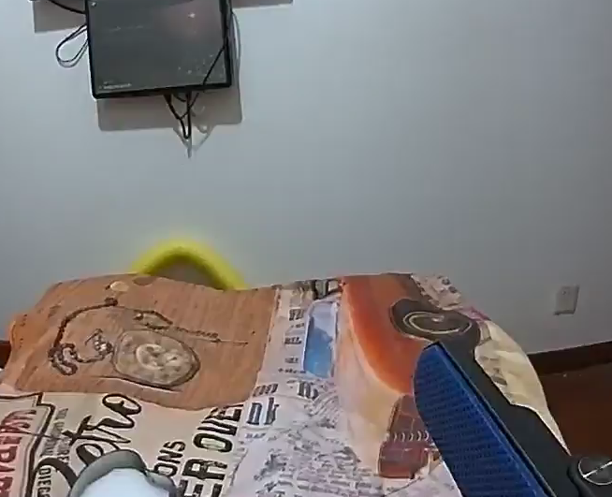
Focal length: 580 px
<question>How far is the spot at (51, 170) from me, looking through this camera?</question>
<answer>1.58 m</answer>
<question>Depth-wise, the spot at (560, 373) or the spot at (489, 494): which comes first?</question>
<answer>The spot at (489, 494)</answer>
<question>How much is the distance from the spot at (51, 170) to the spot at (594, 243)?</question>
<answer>1.72 m</answer>
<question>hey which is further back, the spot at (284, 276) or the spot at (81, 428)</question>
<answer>The spot at (284, 276)</answer>
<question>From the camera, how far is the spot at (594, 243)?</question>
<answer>1.72 m</answer>
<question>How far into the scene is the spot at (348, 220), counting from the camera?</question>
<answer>1.66 m</answer>
